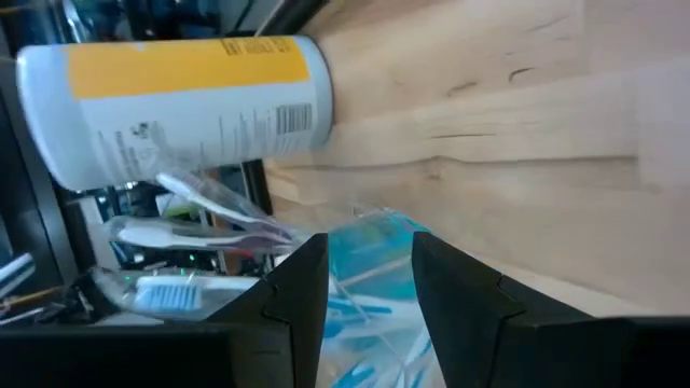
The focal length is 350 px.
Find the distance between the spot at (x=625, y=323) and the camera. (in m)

0.039 meters

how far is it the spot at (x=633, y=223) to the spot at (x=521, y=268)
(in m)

0.058 meters

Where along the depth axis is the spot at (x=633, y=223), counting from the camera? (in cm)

12.6 centimeters

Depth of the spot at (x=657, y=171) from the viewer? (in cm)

11.6 centimeters

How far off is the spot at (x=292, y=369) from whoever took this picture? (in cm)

6.0 centimeters

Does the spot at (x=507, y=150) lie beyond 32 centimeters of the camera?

Nope

